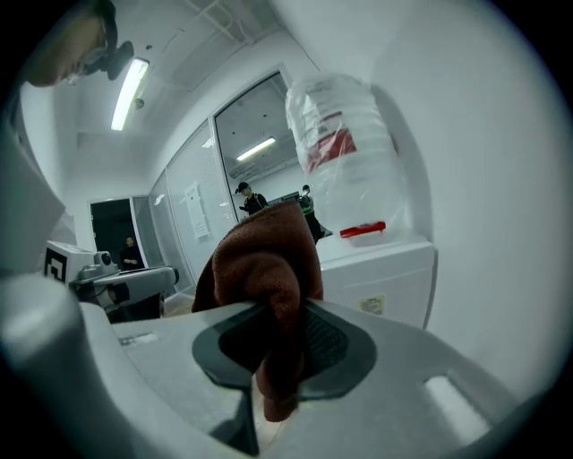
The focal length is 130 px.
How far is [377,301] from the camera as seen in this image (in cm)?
26.0

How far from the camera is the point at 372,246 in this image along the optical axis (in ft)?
0.95

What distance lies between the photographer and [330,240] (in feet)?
1.42

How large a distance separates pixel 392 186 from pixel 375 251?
0.479 ft

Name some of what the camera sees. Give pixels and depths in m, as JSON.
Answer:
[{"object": "cloth", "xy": [264, 268], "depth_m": 0.092}]

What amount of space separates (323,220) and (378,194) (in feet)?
0.51

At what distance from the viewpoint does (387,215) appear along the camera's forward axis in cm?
26.1

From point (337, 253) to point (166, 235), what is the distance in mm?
2984

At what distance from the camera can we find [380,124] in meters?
0.23

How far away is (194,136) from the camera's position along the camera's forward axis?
1.35 m

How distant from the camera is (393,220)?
0.868 ft

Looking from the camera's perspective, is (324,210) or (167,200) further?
(167,200)

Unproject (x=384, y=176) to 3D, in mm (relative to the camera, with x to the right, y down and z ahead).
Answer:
(202, -114, 239)

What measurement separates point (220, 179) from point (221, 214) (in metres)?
0.37

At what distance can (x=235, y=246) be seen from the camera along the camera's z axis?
0.10m

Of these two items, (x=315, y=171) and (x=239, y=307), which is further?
(x=315, y=171)

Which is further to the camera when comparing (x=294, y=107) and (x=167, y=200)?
(x=167, y=200)

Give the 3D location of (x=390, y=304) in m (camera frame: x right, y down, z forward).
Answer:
(0.241, 0.174, 0.252)
